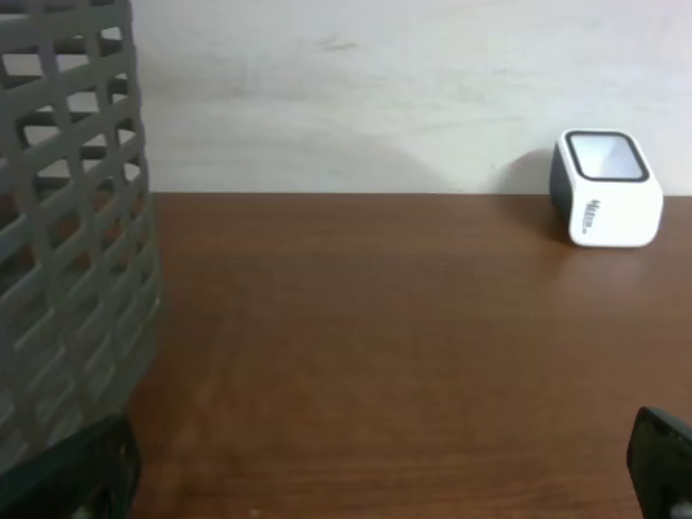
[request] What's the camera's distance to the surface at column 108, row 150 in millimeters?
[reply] 262 mm
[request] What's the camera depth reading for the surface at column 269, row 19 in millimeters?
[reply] 540 mm
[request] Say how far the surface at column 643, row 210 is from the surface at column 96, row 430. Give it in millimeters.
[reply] 516 mm
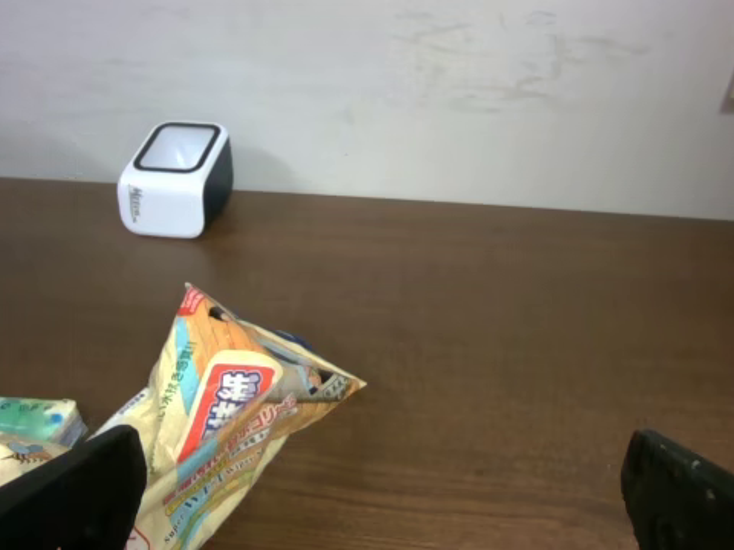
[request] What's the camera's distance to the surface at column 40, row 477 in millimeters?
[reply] 72 mm
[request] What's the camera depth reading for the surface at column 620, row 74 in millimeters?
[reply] 521 mm
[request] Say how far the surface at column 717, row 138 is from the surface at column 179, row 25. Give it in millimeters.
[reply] 614 mm
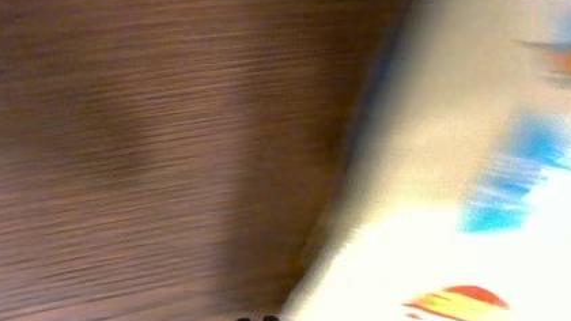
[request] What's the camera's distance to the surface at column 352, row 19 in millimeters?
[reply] 113 mm
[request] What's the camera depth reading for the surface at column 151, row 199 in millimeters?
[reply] 117 mm
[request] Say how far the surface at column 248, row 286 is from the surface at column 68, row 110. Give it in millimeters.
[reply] 72 mm
